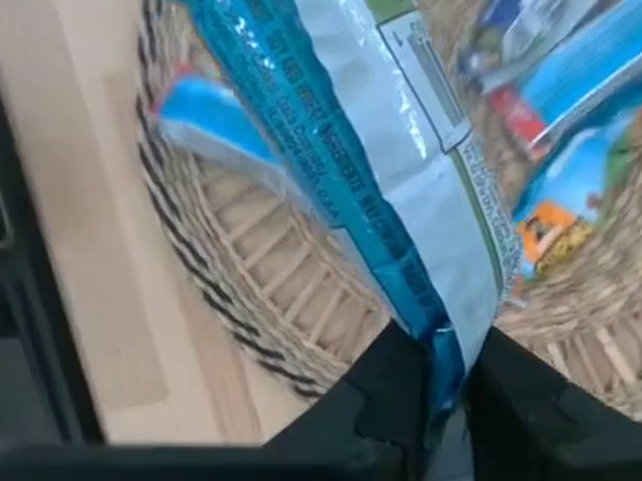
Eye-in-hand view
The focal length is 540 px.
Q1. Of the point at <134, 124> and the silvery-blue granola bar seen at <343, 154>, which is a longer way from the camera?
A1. The point at <134, 124>, by depth.

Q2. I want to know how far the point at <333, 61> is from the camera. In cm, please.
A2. Roughly 6.5 cm.

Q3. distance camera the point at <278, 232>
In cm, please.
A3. 28.5 cm or so.

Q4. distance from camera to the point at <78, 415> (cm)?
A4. Somewhere near 32.2 cm.

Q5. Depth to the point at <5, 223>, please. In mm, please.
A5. 317 mm.

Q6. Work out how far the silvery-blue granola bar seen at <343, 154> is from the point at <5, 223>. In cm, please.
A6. Best guess: 30.5 cm.

